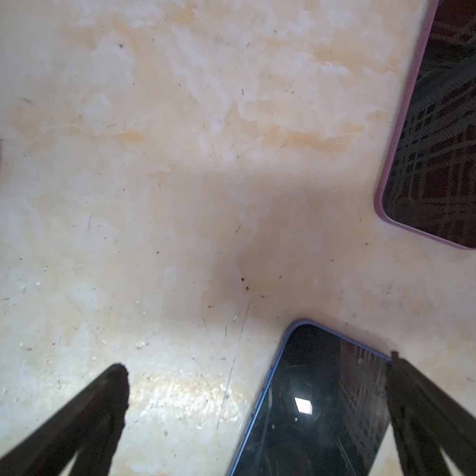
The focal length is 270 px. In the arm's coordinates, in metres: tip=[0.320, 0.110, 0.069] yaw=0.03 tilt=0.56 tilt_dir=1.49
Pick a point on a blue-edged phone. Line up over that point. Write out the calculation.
Blue-edged phone: pixel (317, 404)
Where the gripper would land: (248, 337)
Gap right in the picture ≈ 0.036 m
Gap up in the picture ≈ -0.031 m
Picture right, in the arm's axes = (cos(yaw), sin(yaw)) = (cos(0.03), sin(0.03)) = (1.000, 0.030)
Picture up, in the arm's axes = (-sin(yaw), cos(yaw)) = (-0.030, 1.000)
Move = gap right × picture right + gap up × picture up = 0.036 × (1.000, 0.030) + (-0.031) × (-0.030, 1.000) = (0.037, -0.030) m
New position = tip + move = (0.320, 0.110) + (0.037, -0.030) = (0.357, 0.080) m
Distance to move = √(0.037² + (-0.030)²) = 0.048 m
Lined up already (within 0.02 m)? 0.048 ≥ 0.02, so no
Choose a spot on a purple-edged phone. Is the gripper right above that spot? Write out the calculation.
Purple-edged phone: pixel (461, 123)
Where the gripper would land: (248, 337)
Gap right in the picture ≈ 0.125 m
Gap up in the picture ≈ 0.115 m
Picture right, in the arm's axes = (cos(yaw), sin(yaw)) = (cos(0.03), sin(0.03)) = (1.000, 0.030)
Picture up, in the arm's axes = (-sin(yaw), cos(yaw)) = (-0.030, 1.000)
Move = gap right × picture right + gap up × picture up = 0.125 × (1.000, 0.030) + 0.115 × (-0.030, 1.000) = (0.122, 0.119) m
New position = tip + move = (0.320, 0.110) + (0.122, 0.119) = (0.442, 0.229) m
Distance to move = √(0.122² + 0.119²) = 0.170 m
Lined up (within 0.02 m)? 0.170 ≥ 0.02, so no
